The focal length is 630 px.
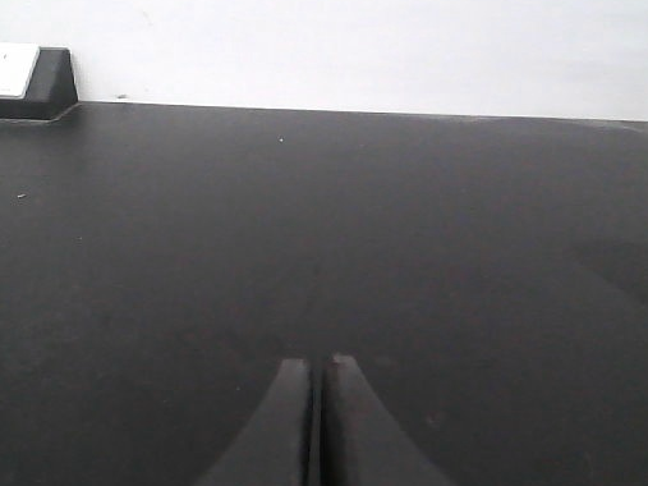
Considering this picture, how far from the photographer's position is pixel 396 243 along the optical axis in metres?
0.521

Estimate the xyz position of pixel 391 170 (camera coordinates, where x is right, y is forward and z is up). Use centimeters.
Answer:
(7.1, 66.7, 7.6)

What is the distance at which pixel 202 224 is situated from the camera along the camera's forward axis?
21.17 inches

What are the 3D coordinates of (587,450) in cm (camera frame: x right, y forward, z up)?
(13.4, 32.4, -10.6)

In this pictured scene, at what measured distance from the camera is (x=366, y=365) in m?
0.378

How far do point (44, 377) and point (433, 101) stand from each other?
0.645 metres

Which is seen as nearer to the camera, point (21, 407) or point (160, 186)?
point (21, 407)

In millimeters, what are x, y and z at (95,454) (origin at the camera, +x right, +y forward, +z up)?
(-112, 309, -104)

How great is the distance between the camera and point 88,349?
1.251 ft

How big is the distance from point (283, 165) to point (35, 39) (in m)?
0.403

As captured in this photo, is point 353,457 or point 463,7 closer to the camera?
point 353,457

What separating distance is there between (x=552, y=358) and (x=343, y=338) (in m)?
0.129

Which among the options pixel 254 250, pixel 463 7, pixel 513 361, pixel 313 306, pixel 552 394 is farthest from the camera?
pixel 463 7

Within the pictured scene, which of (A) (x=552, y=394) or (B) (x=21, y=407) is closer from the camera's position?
(B) (x=21, y=407)

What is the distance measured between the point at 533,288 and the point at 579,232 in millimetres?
121

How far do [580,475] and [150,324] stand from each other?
0.862 feet

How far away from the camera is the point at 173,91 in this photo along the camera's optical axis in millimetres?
848

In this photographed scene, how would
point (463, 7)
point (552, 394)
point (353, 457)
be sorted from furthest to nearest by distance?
point (463, 7) → point (552, 394) → point (353, 457)

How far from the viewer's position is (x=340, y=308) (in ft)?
1.415

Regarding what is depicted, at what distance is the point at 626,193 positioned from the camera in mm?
640

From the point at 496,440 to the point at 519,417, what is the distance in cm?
2.4

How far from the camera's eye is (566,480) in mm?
307

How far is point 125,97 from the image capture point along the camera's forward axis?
853 mm
